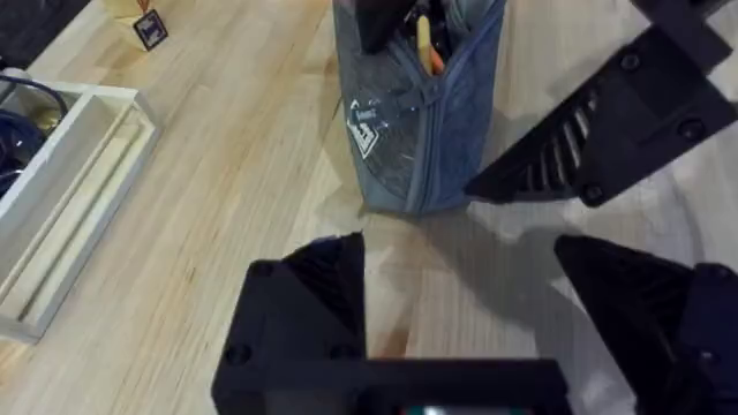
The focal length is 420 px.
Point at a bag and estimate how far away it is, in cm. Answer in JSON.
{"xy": [419, 114], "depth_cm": 23.0}
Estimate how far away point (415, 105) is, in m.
0.226
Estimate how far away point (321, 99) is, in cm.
35.4
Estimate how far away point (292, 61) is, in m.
0.383
